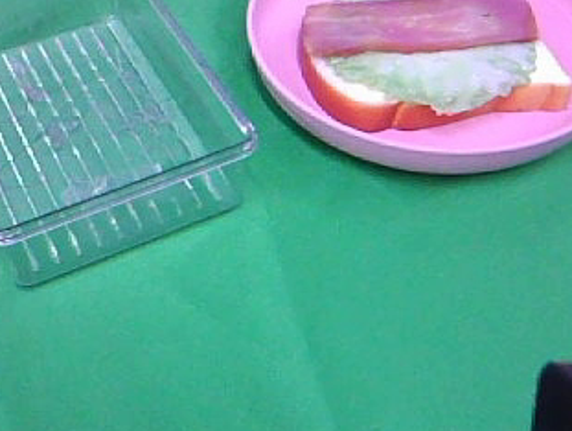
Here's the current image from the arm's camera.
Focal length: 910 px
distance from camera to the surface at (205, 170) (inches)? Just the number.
16.5

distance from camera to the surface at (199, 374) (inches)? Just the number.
15.8

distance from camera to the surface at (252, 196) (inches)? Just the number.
18.4

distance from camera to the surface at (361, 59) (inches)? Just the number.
19.7

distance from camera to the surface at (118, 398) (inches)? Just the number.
15.4

